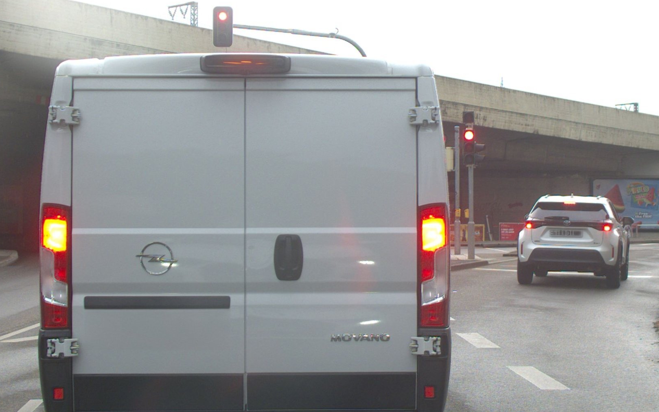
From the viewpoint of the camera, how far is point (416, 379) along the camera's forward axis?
22.1 ft

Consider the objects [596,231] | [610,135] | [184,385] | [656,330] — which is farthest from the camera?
[610,135]

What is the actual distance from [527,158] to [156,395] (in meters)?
58.2

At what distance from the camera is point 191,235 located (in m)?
6.75

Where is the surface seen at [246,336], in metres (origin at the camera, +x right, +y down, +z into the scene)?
(-0.40, 0.62, 6.72)

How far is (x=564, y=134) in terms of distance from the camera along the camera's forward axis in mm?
61507

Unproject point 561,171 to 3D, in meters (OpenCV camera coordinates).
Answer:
(11.98, -1.78, 72.06)

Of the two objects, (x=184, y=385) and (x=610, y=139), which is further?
(x=610, y=139)

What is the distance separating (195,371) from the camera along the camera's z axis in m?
6.70

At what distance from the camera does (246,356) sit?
672 cm

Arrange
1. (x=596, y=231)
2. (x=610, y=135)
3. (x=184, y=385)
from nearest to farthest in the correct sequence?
(x=184, y=385) < (x=596, y=231) < (x=610, y=135)

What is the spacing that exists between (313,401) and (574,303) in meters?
13.9

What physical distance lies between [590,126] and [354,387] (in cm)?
5804

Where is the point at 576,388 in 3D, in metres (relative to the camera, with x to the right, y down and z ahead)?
(2.03, 1.48, 11.45)

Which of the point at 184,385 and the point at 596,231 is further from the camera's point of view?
the point at 596,231

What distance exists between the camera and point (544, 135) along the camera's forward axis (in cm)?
6283

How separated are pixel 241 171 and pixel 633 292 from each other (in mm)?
17106

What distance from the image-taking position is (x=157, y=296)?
6.73 metres

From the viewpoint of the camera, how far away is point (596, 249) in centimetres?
2339

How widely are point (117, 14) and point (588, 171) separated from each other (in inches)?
1462

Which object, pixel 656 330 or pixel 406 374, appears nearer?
pixel 406 374

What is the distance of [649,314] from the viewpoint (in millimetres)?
18273

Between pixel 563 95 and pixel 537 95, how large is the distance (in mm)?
2308
